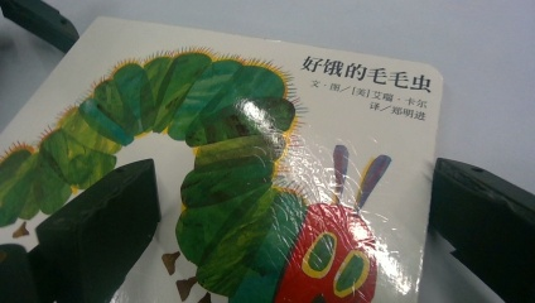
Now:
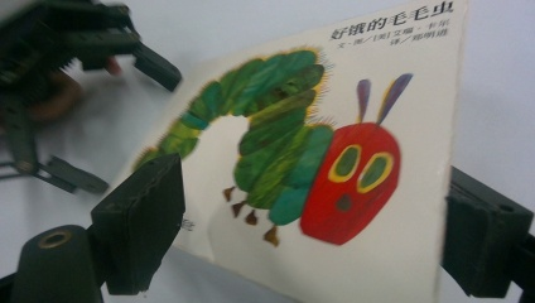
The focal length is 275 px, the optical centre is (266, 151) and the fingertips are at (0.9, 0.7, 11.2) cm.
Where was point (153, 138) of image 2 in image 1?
[32, 130]
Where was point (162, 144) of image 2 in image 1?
[46, 145]
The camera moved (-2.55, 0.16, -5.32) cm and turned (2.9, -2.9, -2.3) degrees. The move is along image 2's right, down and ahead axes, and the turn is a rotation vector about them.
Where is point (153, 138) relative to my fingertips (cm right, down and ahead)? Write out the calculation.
Same point in image 1: (32, 130)
Lens distortion: small
Corrected for the turn = (32, 130) rotated by (-2.9, 2.9, 2.3) degrees = (56, 136)
Parallax in x = 56 - 153 = -97 px
Pixels from centre = 56 - 266 = -210 px
Depth = (focal length * move right - pixels from centre * move ahead) / parallax = (275 * (-2.55) - (-210) * (-5.32)) / (-97) = (-701.25 - 1117.2) / (-97) = -1818.45 / (-97) = 18.7 cm
Right of the camera = (x - centre x) * depth / focal length = (153 - 266) * 18.7 / 275 = -7.7 cm
Down from the camera = (y - centre y) * depth / focal length = (138 - 151) * 18.7 / 275 = -0.9 cm
Offset = (right, down, depth) - fingertips = (-7.7, -0.9, 18.7) - (0.9, 0.7, 11.2) = (-8.6, -1.6, 7.5) cm
Between the fingers? no
